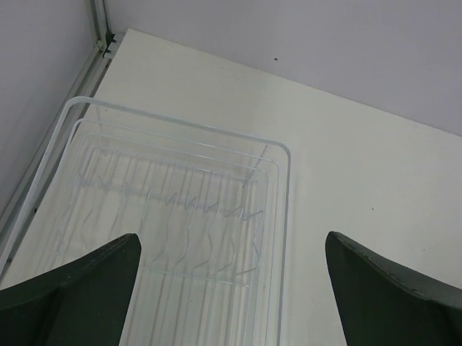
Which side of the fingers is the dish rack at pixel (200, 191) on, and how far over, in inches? Left: 2.0 inches
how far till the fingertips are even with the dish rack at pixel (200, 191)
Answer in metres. 0.271 metres
